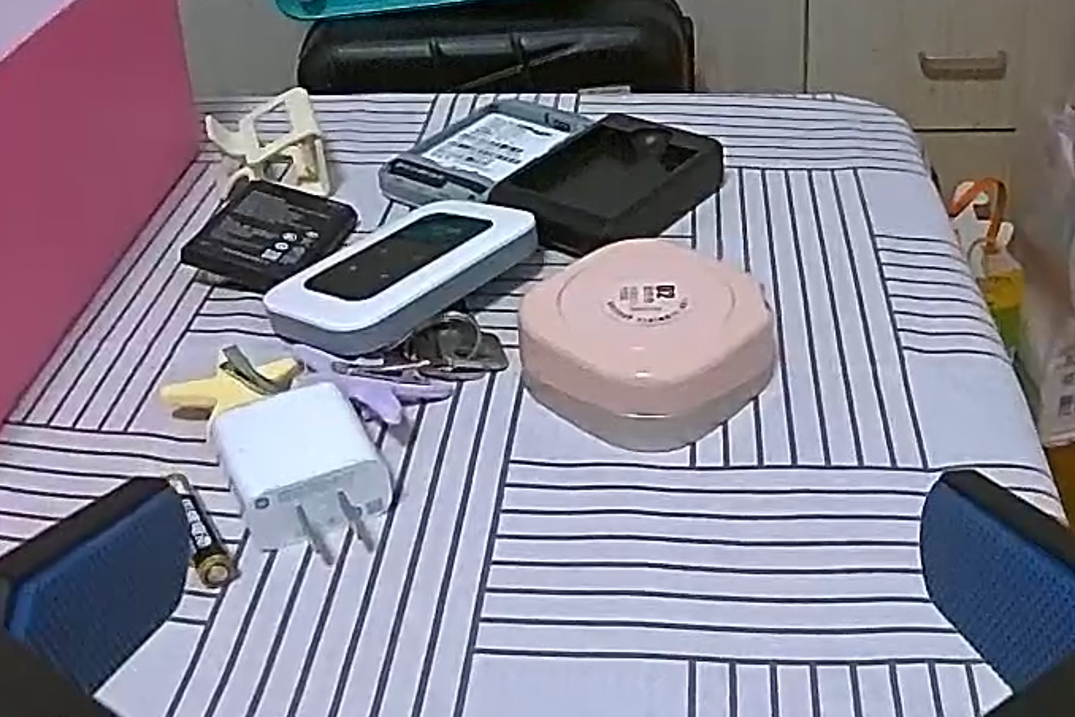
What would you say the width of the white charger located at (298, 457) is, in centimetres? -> 4
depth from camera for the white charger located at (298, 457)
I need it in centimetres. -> 33
